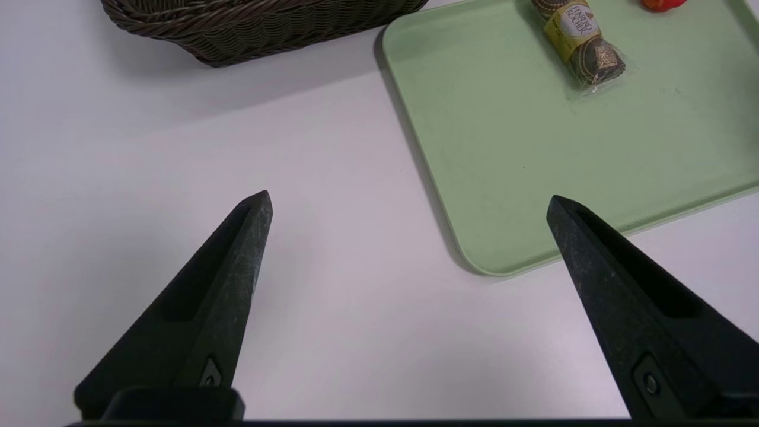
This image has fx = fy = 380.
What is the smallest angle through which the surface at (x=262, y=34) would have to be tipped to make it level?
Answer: 71°
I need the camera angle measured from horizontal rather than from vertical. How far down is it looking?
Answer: 75°
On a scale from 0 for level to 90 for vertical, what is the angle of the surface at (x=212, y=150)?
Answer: 0°
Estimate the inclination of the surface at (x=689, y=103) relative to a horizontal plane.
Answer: 0°
